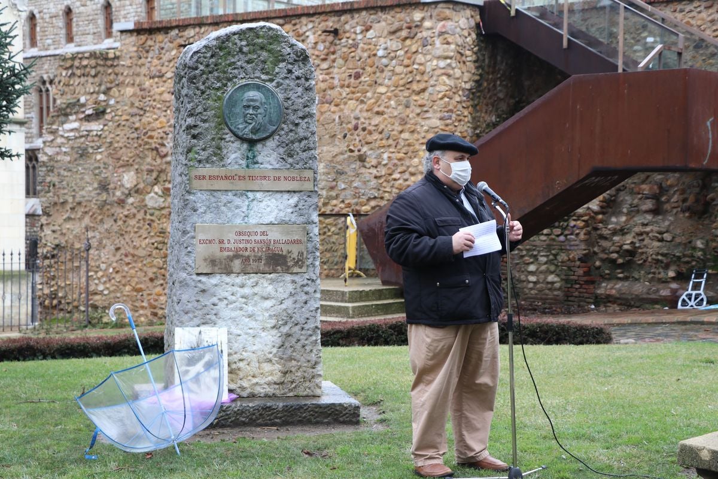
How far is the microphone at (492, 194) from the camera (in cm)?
475.4
